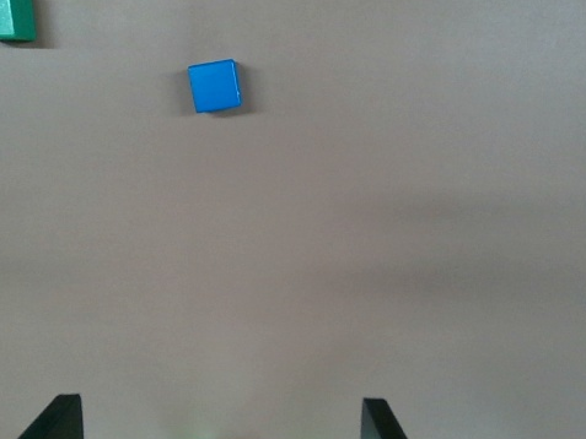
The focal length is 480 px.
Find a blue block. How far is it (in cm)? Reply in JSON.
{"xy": [213, 80], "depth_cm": 50.8}
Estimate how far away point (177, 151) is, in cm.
57.8
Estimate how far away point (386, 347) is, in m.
0.666
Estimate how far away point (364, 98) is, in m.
0.559
